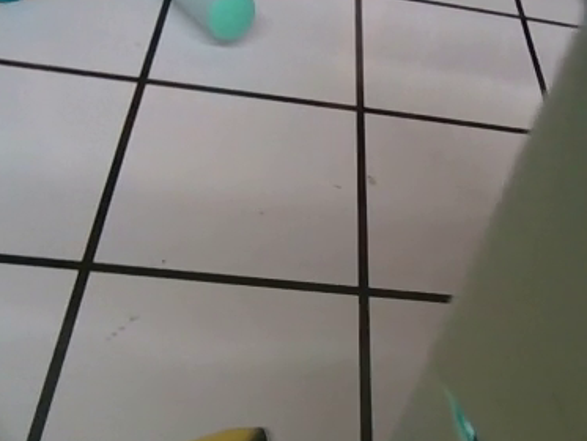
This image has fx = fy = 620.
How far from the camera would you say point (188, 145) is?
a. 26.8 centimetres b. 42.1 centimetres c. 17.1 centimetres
a
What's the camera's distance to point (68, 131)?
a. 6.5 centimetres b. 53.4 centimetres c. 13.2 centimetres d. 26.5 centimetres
d
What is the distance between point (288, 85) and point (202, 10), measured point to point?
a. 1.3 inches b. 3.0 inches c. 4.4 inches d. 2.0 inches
d
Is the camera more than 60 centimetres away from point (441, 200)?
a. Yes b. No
b
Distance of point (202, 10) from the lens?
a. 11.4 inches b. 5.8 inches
a
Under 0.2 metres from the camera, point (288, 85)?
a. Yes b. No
b
